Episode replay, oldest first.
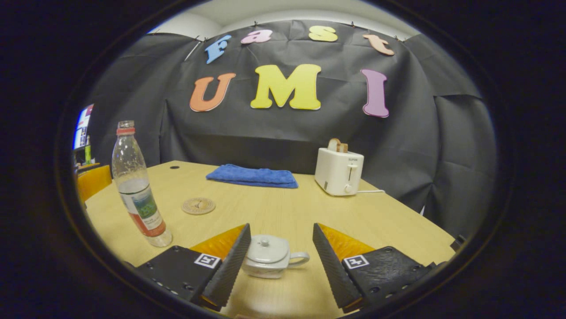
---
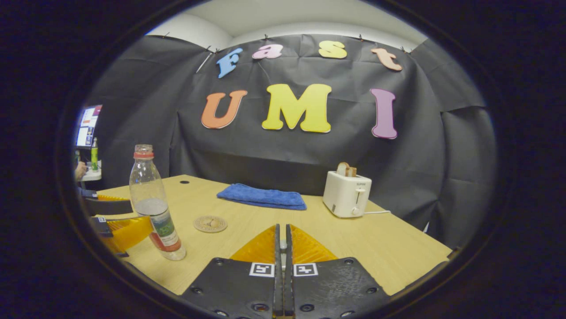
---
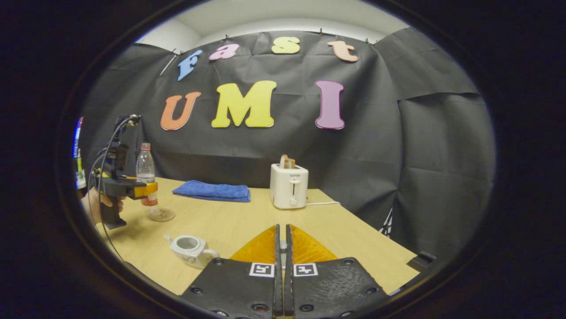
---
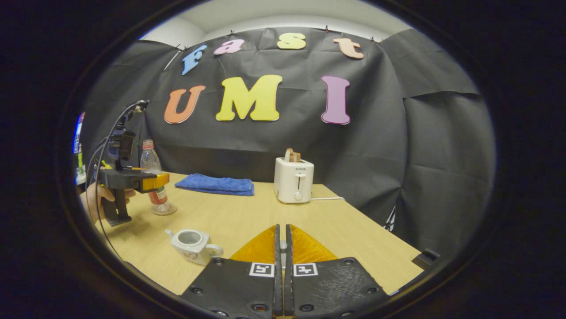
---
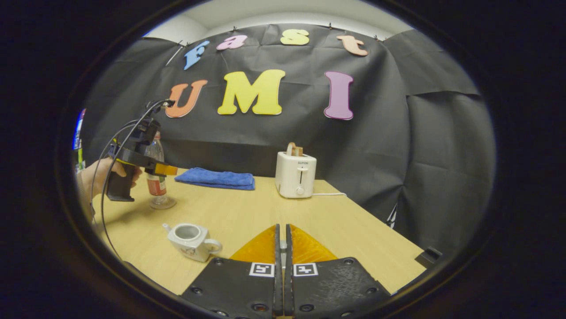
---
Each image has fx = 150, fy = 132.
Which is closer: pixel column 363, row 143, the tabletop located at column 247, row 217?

the tabletop located at column 247, row 217

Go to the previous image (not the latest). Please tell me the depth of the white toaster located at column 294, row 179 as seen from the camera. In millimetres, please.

488 mm

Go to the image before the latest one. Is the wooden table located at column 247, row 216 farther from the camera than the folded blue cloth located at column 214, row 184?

no

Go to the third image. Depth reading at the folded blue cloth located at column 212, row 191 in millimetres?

553 mm

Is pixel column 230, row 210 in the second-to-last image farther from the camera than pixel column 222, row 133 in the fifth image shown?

no

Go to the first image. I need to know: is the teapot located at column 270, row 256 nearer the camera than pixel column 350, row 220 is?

yes

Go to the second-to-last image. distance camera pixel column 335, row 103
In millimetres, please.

628 mm

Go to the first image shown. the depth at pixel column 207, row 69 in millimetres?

680 mm

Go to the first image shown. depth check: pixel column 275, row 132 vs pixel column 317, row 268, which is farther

pixel column 275, row 132

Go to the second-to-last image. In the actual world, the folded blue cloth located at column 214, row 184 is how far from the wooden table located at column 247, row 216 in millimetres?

281 mm

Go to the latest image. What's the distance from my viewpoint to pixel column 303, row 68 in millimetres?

630 mm

